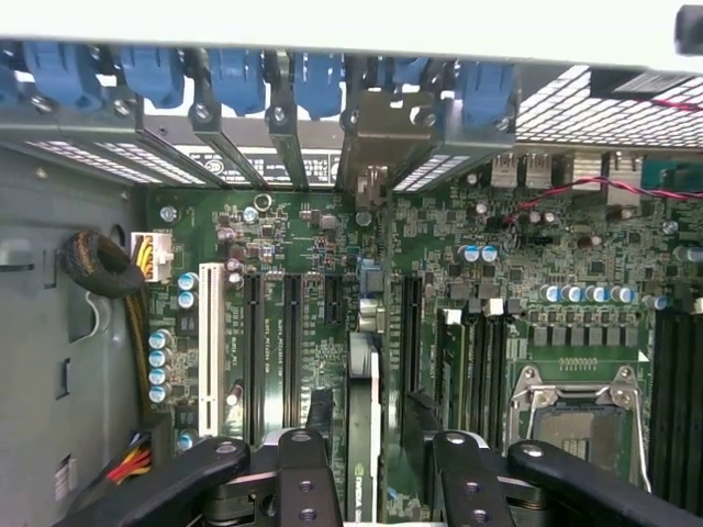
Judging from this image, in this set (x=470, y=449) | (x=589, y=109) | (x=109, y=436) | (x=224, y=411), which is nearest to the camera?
(x=470, y=449)

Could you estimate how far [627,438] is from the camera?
240 millimetres

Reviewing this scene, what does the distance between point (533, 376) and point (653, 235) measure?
4.05 inches

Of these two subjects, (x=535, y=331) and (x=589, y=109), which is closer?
(x=589, y=109)

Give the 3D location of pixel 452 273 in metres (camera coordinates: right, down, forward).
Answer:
(0.054, 0.003, 0.230)

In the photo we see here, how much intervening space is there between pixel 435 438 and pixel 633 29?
96 millimetres

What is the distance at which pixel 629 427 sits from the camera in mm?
240

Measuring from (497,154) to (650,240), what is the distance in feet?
0.541

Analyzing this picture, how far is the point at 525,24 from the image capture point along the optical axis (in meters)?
0.077

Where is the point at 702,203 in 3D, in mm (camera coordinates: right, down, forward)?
(197, -36, 239)

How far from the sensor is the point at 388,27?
0.076 m

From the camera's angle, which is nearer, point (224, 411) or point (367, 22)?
point (367, 22)

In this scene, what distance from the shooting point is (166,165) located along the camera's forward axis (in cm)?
16.3

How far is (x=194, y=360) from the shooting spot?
22.4 centimetres

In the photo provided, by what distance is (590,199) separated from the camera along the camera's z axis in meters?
0.219

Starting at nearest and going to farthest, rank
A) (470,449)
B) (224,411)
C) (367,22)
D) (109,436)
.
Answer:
1. (367,22)
2. (470,449)
3. (109,436)
4. (224,411)

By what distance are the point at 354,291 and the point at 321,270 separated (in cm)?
2.0

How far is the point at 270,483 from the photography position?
93 mm

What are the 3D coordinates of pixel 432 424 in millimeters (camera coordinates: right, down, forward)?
(23, 44, 122)

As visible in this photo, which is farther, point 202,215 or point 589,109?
point 202,215

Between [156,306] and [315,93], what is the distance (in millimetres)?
161

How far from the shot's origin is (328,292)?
0.225 meters
